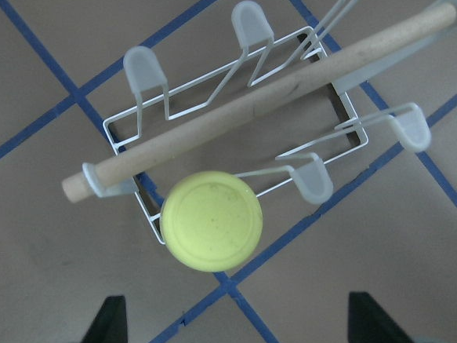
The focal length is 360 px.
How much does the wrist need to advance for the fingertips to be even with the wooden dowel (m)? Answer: about 0.037 m
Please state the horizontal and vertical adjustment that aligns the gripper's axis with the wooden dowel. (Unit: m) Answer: right by 0.018 m, up by 0.090 m
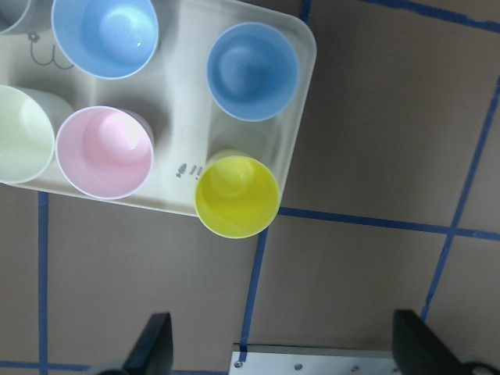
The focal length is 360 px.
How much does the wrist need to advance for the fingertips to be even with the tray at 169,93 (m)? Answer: about 0.220 m
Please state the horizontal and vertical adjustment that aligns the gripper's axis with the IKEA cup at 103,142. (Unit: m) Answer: left by 0.165 m, up by 0.080 m
